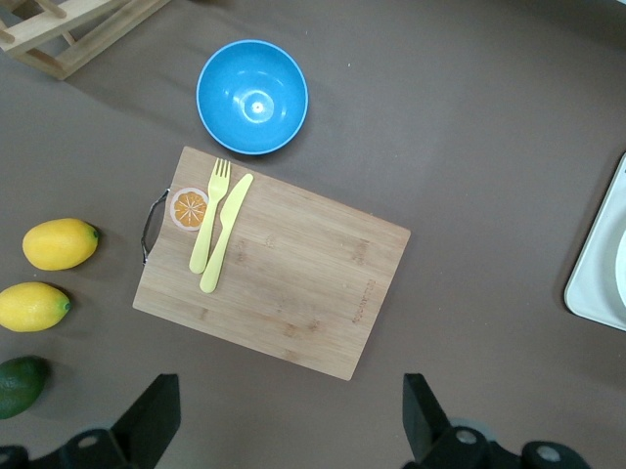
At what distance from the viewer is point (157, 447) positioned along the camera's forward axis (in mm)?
130

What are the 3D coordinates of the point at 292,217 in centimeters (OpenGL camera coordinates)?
(-3.2, 2.9, -52.0)

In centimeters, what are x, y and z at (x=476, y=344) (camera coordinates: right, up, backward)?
(24.3, -16.0, -57.0)

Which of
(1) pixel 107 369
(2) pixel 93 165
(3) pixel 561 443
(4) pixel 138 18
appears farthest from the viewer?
(3) pixel 561 443

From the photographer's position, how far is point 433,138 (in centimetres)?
52.7

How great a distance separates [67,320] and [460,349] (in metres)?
0.579

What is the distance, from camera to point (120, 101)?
0.505m

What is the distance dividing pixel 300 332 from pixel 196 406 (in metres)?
0.199

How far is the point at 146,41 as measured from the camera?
49.6cm

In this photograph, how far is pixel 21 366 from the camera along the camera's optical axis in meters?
0.510

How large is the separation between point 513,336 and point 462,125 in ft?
1.063

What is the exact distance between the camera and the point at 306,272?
53.1cm

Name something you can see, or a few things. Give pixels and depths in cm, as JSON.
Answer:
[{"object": "wooden cutting board", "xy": [284, 279], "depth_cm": 53.2}, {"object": "blue bowl", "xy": [253, 97], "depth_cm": 50.0}, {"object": "yellow fork", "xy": [209, 219], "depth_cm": 51.2}]

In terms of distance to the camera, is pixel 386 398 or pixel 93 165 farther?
pixel 386 398

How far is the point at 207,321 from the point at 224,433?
182 mm

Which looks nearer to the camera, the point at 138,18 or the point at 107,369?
the point at 138,18

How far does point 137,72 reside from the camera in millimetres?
501

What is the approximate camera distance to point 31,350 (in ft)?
1.793
